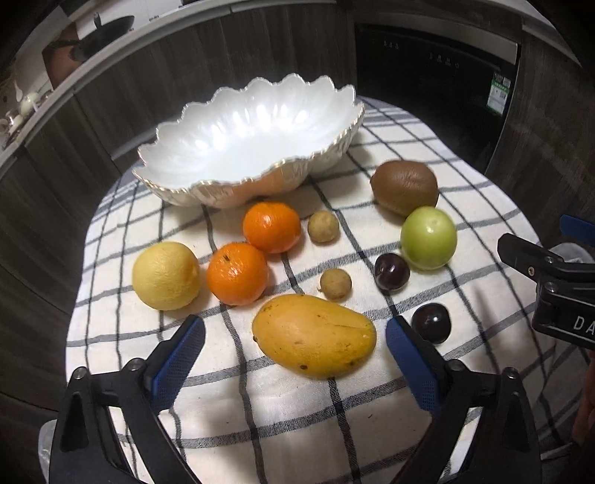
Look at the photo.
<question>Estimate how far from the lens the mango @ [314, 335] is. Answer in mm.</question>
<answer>118 millimetres</answer>
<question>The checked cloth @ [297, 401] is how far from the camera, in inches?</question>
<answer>4.9 inches</answer>
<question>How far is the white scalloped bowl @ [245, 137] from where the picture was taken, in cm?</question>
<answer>30.6 centimetres</answer>
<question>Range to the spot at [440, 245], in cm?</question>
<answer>13.8 centimetres</answer>
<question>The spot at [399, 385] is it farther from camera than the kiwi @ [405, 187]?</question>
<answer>No</answer>
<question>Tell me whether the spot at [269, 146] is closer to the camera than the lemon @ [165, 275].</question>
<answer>No</answer>
